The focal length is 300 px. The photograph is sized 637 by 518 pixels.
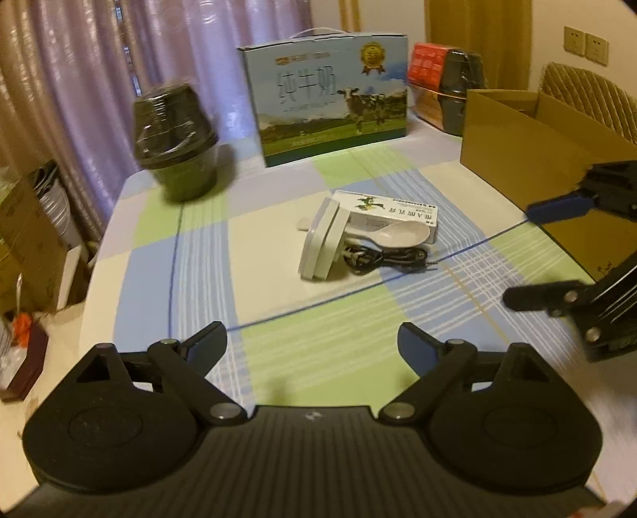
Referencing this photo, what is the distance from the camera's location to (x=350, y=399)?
7.97 inches

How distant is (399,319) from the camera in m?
0.249

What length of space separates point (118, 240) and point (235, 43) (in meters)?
1.100

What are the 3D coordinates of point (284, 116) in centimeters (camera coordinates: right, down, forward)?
(-4.4, -20.8, 42.1)

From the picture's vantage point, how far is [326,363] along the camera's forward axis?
0.228 metres

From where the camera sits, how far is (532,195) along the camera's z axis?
0.995 feet

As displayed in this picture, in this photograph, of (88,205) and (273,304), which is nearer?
(273,304)

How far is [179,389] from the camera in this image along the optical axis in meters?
0.066

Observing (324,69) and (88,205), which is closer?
(324,69)

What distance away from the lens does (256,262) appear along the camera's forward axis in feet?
1.046

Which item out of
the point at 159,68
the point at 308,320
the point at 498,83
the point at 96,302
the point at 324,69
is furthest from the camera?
the point at 159,68

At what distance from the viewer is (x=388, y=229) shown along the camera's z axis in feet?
1.015

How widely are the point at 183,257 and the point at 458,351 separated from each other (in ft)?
1.065

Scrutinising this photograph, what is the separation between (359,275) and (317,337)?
0.080 metres

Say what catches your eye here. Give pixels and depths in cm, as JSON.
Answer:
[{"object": "checked bench", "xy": [318, 342], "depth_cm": 24.2}]

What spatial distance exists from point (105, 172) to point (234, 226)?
123.8 centimetres

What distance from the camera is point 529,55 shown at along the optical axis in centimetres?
63.5

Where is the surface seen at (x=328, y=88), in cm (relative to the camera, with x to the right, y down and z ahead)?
(2.4, -25.5, 41.1)
